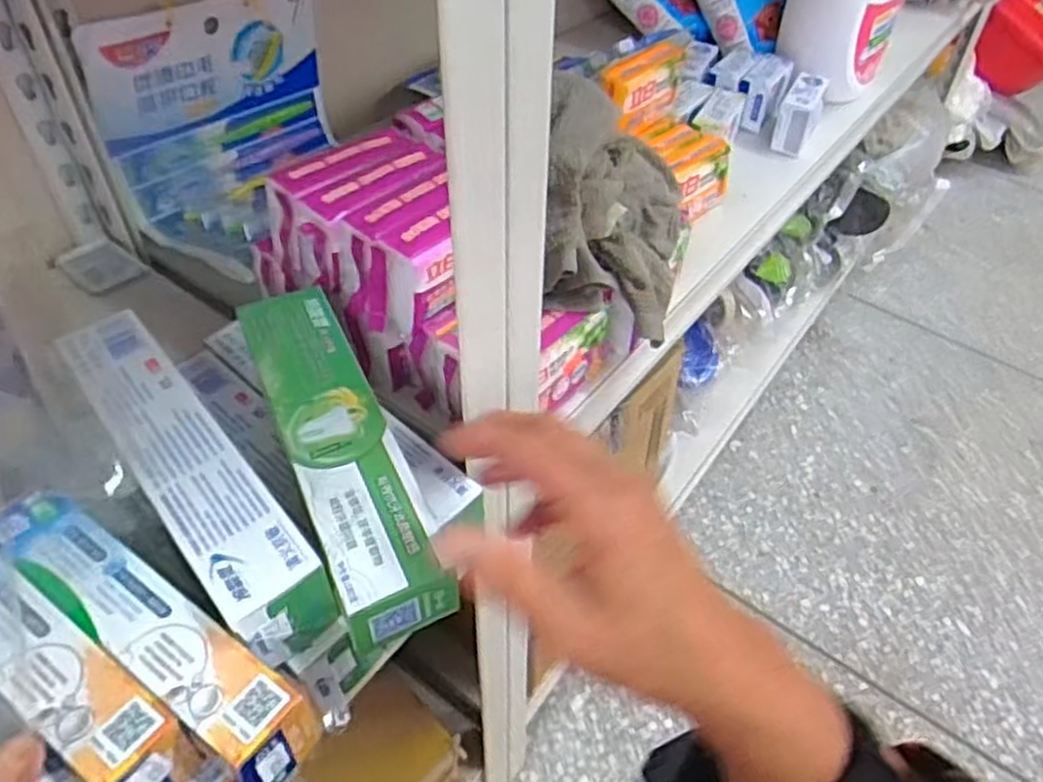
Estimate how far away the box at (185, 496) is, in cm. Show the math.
Endpoints: (97, 321), (306, 643)
Physical span ≈ 20.5 cm
Span in the image = √((306 − 97)² + (643 − 321)²) = 384 px
Focal length ≈ 750 px
Distance from the camera = focal length × physical span / span in the image = 750 × 20.5 / 384 = 40.0 cm
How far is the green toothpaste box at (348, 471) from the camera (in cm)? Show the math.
Endpoints: (288, 293), (410, 633)
Physical span ≈ 20.2 cm
Span in the image = √((410 − 288)² + (633 − 293)²) = 361 px
Distance from the camera = focal length × physical span / span in the image = 750 × 20.2 / 361 = 42.0 cm
